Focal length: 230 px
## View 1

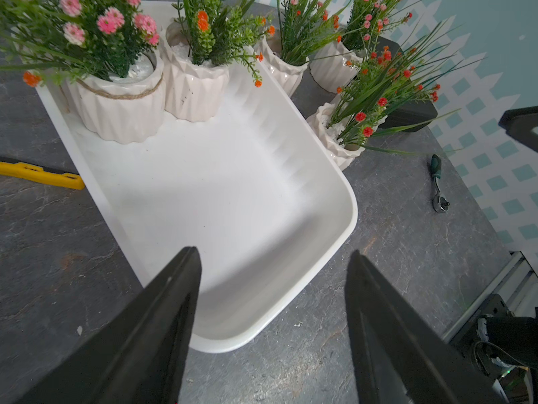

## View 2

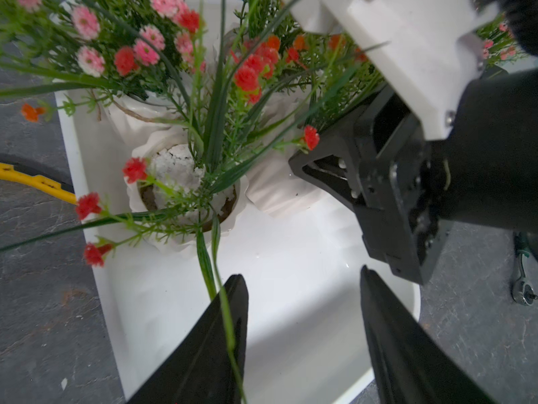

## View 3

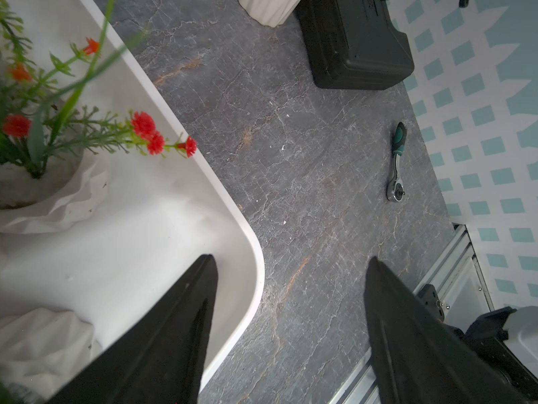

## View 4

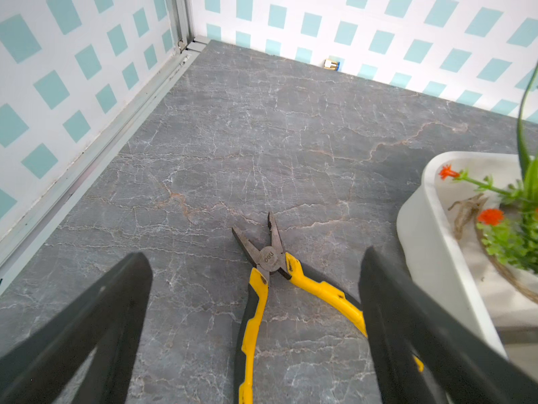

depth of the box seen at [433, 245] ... 207mm
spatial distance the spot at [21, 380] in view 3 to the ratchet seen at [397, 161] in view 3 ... 521mm
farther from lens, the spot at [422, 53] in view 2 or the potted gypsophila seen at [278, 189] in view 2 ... The potted gypsophila seen at [278, 189] in view 2
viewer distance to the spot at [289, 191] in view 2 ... 183mm
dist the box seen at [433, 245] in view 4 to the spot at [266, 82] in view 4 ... 339mm
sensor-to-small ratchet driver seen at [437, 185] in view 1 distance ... 529mm
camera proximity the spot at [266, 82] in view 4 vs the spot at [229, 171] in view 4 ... The spot at [229, 171] in view 4
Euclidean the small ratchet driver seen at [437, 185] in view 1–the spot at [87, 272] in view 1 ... 643mm
